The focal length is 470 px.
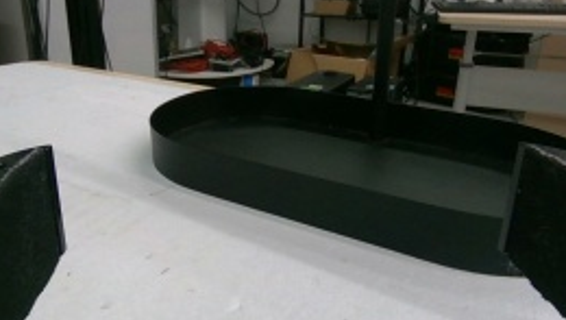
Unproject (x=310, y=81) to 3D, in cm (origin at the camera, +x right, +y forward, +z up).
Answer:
(10.3, 188.5, 31.1)

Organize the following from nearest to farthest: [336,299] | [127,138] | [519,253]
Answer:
[519,253], [336,299], [127,138]

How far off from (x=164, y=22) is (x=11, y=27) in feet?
3.842

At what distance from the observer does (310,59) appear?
2.902 m

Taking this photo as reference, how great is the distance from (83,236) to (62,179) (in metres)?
0.082

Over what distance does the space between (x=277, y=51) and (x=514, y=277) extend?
3.408m

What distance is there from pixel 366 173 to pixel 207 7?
3.249 m

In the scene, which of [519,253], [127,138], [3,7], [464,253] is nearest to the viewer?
[519,253]

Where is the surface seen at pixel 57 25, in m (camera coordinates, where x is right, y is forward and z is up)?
(-0.919, 1.825, 0.552)

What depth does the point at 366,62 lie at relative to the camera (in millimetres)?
2766

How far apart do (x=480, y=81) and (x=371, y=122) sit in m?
1.597

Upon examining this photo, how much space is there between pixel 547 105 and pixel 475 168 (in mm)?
1679

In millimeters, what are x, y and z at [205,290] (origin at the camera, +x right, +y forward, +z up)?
(-34, 208, -57)

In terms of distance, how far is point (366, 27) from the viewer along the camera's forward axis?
10.860 ft

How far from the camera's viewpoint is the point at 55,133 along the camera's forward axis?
385 millimetres

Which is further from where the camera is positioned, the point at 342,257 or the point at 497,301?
the point at 342,257

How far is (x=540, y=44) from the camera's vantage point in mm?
2012

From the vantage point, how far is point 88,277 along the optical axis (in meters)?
0.211

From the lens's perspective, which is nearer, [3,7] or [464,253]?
[464,253]

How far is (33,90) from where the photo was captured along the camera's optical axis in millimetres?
521

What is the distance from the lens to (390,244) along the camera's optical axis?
24.5cm

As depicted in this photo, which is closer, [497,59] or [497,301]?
[497,301]

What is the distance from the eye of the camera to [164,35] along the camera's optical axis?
321.6cm
